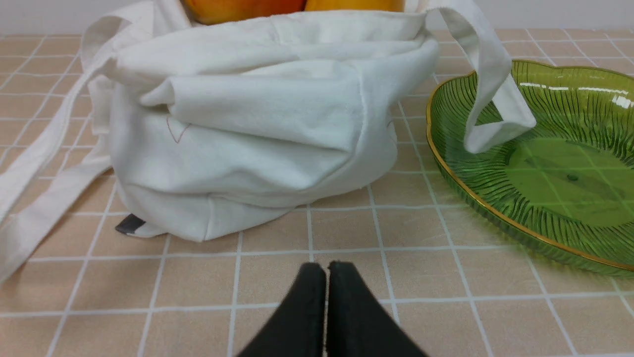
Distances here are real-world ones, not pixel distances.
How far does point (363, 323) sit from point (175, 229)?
0.668ft

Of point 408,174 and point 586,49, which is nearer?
point 408,174

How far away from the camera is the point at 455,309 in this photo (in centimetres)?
26.7

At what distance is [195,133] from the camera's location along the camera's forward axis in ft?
0.667

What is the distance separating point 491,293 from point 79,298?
24.7 cm

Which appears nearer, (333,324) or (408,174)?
(333,324)

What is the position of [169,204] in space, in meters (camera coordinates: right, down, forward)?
(-0.084, 0.011, 0.251)

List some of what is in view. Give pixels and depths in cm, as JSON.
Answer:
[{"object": "bag", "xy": [258, 123], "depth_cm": 18.8}]

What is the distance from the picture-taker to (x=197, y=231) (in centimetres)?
27.5

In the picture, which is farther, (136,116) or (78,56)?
(78,56)

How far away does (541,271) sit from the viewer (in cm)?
29.0

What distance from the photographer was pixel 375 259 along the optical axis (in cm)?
29.2

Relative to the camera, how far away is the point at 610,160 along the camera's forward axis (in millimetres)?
370

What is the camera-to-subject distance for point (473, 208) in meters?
0.309

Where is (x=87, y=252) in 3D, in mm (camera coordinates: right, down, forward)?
(-148, 44, 287)

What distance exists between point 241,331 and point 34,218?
0.543ft

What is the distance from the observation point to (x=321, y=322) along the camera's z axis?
0.092m

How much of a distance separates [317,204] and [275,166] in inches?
4.91
